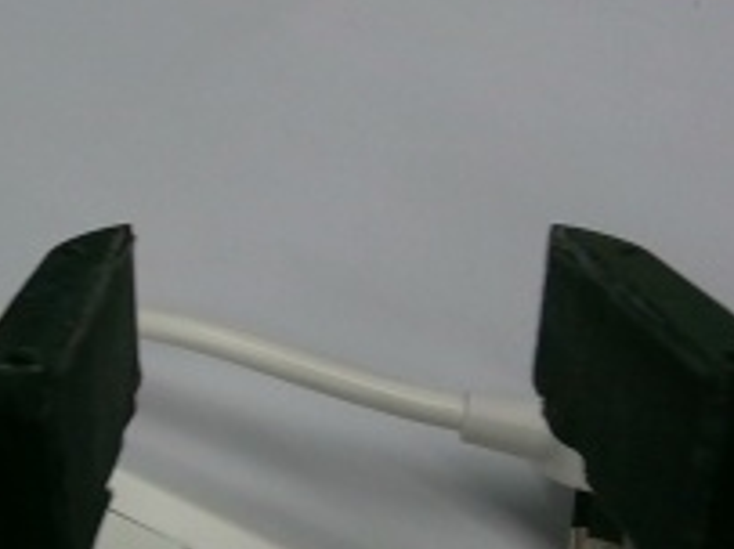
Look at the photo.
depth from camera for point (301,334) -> Approx. 8.5 in.
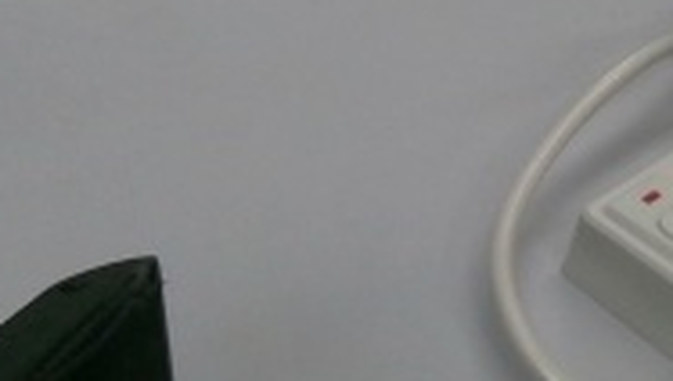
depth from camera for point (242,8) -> Approx. 13.6 in.
